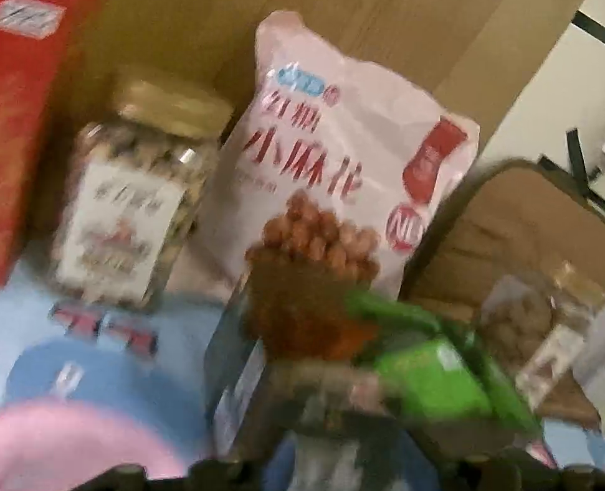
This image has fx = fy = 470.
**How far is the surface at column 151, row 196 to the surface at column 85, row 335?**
3.8in

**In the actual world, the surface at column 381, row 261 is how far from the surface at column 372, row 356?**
3.7in

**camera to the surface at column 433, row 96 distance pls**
16.0in

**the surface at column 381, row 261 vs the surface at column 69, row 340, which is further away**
the surface at column 381, row 261

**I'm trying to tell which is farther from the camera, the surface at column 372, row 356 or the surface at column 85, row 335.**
the surface at column 372, row 356

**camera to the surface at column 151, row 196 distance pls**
10.6in

